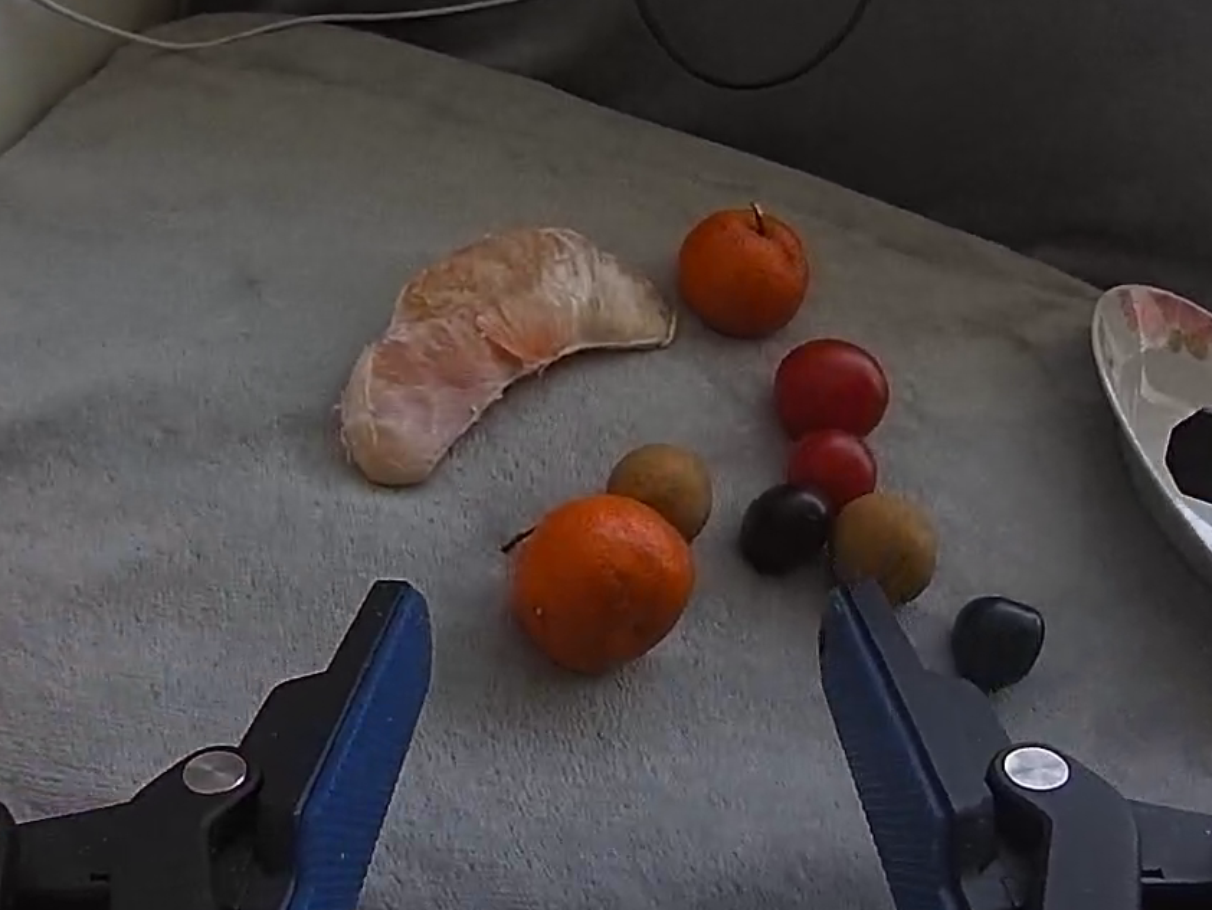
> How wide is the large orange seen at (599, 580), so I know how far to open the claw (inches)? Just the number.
1.4
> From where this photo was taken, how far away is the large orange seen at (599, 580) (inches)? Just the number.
6.5
